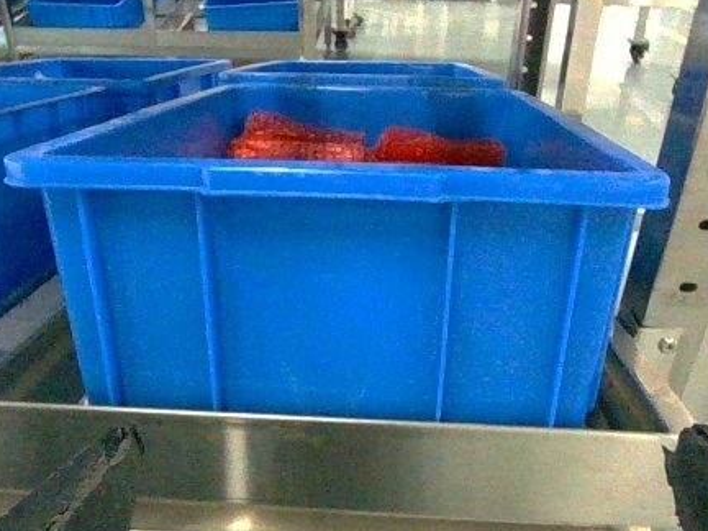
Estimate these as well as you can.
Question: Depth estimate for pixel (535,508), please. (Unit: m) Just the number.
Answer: 0.401

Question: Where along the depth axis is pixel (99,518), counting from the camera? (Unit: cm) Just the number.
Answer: 8.3

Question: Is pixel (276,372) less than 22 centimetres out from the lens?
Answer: Nope

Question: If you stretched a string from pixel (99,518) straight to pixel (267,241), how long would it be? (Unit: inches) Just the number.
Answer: 10.8

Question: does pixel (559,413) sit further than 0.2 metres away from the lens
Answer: Yep

